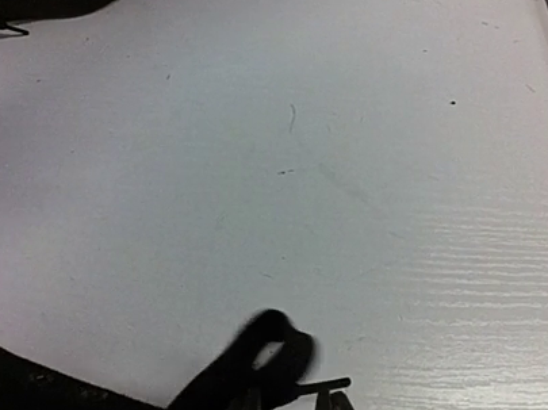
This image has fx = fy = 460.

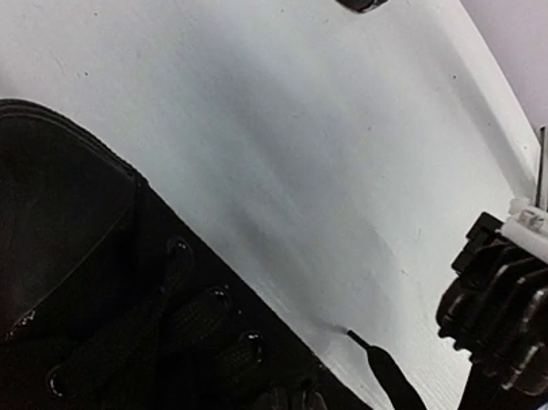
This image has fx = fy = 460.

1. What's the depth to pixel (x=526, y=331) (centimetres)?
8.8 cm.
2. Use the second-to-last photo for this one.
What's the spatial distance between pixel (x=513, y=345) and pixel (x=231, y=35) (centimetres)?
21.3 cm.
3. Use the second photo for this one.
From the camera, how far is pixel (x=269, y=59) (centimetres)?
23.9 cm.
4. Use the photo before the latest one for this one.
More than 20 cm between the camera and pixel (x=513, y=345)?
No.
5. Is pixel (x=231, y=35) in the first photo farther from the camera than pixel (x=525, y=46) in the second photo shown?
No.
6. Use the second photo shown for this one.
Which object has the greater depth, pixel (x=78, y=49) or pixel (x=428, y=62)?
Pixel (x=428, y=62).
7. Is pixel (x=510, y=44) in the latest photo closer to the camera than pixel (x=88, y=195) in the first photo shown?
No.
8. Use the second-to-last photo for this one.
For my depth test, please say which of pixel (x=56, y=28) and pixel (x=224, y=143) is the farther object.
Pixel (x=56, y=28).
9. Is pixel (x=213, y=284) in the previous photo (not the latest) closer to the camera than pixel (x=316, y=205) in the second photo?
Yes.
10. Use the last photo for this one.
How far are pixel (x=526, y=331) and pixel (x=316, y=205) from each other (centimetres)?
14.9 cm.
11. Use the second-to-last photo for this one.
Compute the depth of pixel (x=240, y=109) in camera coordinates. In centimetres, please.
22.2 cm.
